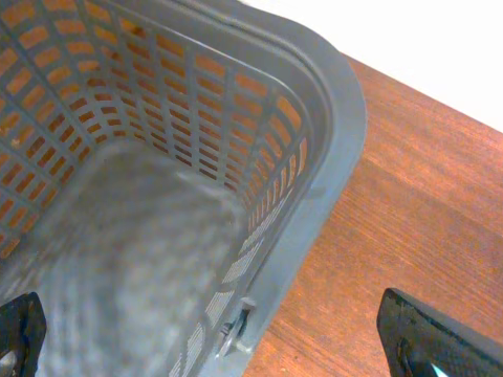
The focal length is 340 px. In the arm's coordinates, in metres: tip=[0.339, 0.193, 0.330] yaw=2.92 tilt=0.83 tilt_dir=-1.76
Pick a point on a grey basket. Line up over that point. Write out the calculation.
Grey basket: at (27, 82)
Spot straight below the gripper: (216, 314)
Offset right in the picture ≈ -0.193 m
Offset up in the picture ≈ 0.217 m
Picture right, in the arm's axes = (cos(yaw), sin(yaw)) = (cos(2.92), sin(2.92)) = (-0.976, 0.220)
Picture up, in the arm's axes = (-sin(yaw), cos(yaw)) = (-0.220, -0.976)
Move = offset right × picture right + offset up × picture up = -0.193 × (-0.976, 0.220) + 0.217 × (-0.220, -0.976) = (0.141, -0.254) m
Target = tip + move = (0.339, 0.193) + (0.141, -0.254) = (0.480, -0.061) m
Distance to move = √(0.141² + (-0.254)²) = 0.291 m
Already lined up (within 0.02 m)? 0.291 ≥ 0.02, so no
